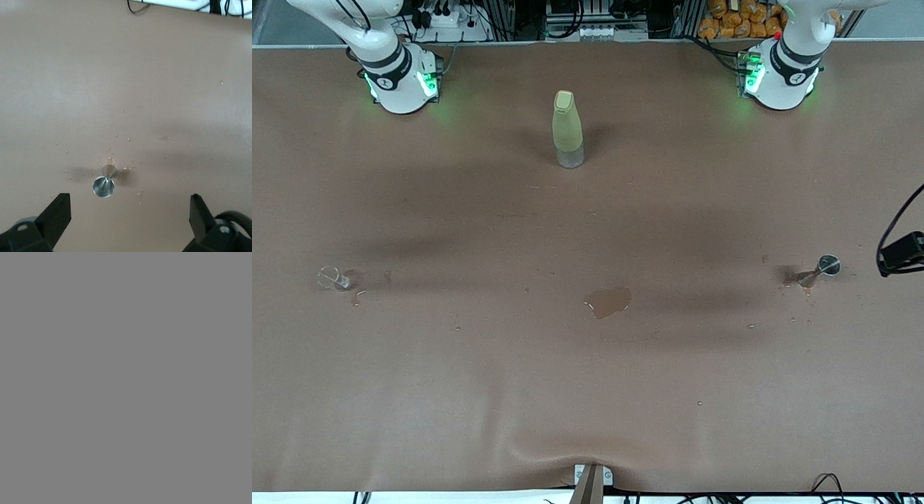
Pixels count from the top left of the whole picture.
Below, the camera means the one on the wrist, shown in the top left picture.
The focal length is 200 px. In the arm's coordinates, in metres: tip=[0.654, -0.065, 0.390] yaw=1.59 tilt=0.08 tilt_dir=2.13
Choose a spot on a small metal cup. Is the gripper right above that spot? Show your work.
Small metal cup: pixel (103, 186)
Where the gripper would land: (129, 144)
Offset right in the image: about -0.061 m
Offset up in the image: about -0.080 m
Image right, in the arm's axes = (cos(yaw), sin(yaw)) = (cos(1.59), sin(1.59)) = (-0.019, 1.000)
Image up, in the arm's axes = (-sin(yaw), cos(yaw)) = (-1.000, -0.019)
Move = offset right * image right + offset up * image up = -0.061 * (-0.019, 1.000) + (-0.080) * (-1.000, -0.019) = (0.081, -0.059) m
New position = tip + move = (0.654, -0.065) + (0.081, -0.059) = (0.735, -0.124) m
Distance to move = sqrt(0.081^2 + (-0.059)^2) = 0.100 m
Lined up (within 0.02 m)? 0.100 >= 0.02, so no
